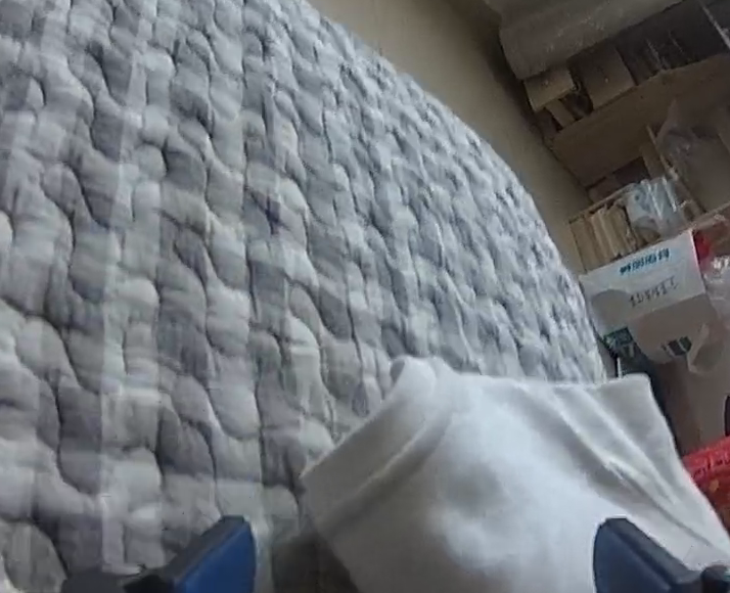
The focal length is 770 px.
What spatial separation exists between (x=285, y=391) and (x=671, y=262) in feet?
5.789

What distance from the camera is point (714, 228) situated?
1.880m

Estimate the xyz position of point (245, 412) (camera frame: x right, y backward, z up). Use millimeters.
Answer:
(-34, -211, -32)

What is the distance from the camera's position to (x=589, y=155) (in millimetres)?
2456

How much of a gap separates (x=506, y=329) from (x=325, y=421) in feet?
0.505

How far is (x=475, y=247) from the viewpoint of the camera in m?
0.387

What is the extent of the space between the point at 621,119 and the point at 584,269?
23.93 inches

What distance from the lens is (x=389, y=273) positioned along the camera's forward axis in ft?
1.008

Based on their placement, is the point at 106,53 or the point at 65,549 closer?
the point at 65,549

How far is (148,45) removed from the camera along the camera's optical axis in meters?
0.250

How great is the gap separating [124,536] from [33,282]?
63 mm

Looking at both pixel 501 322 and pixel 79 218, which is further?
pixel 501 322

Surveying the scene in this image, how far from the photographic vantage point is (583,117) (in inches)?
93.17

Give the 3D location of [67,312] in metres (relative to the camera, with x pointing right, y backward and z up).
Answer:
(-0.072, -0.177, -0.003)

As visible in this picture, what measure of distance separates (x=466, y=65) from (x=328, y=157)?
197.9cm

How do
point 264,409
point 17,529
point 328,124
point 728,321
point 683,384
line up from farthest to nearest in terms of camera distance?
point 683,384
point 728,321
point 328,124
point 264,409
point 17,529

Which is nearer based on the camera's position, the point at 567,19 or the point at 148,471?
the point at 148,471

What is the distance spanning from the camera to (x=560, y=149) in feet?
7.979

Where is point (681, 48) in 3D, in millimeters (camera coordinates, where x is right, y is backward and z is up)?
(1028, -2285, 838)

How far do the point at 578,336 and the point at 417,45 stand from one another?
1599mm

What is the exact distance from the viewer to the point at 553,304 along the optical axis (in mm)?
443

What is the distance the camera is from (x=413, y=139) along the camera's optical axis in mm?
394

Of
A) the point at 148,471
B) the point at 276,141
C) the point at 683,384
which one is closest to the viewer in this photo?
the point at 148,471
